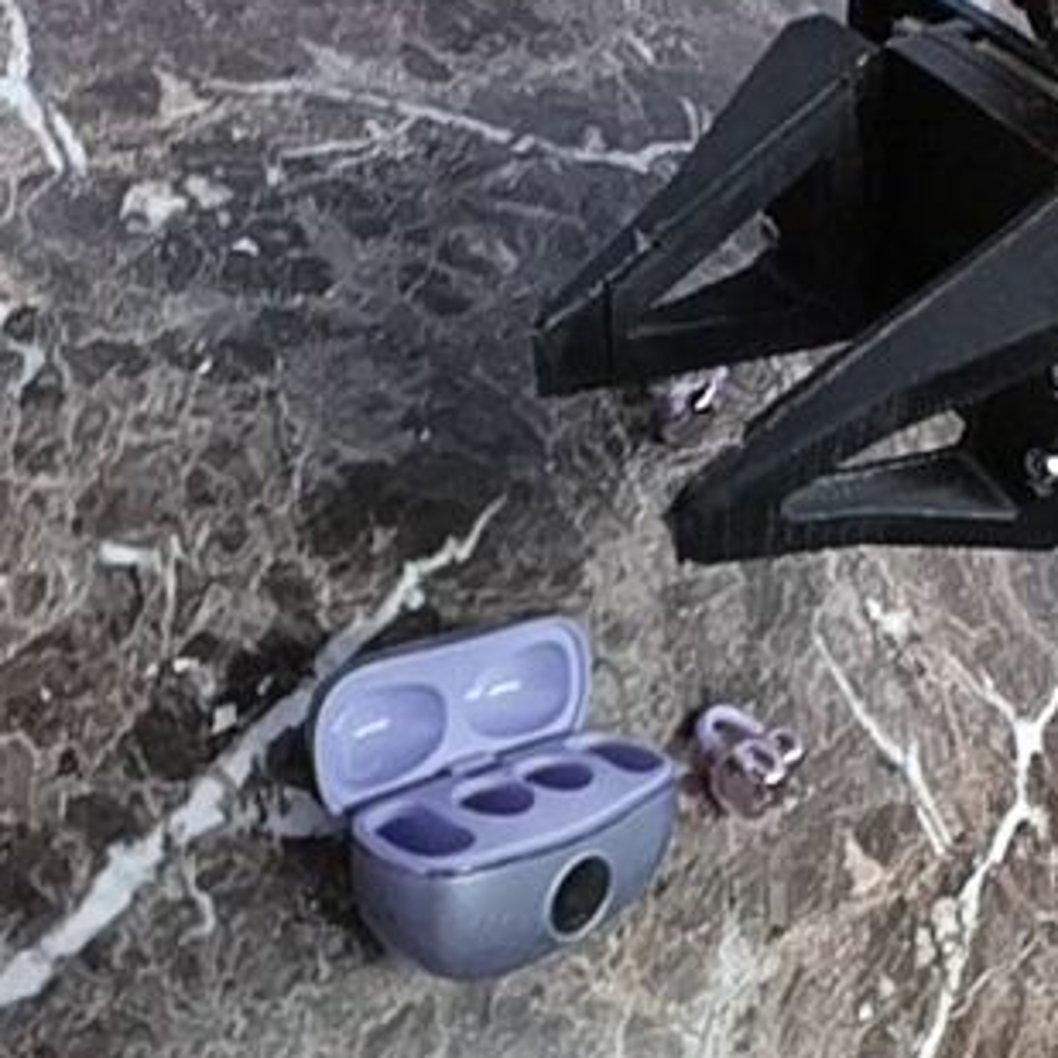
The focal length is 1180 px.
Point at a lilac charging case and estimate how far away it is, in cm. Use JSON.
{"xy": [508, 830], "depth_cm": 18.0}
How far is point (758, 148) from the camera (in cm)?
18.3
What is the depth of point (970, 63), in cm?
17.7
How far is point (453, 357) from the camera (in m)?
0.26
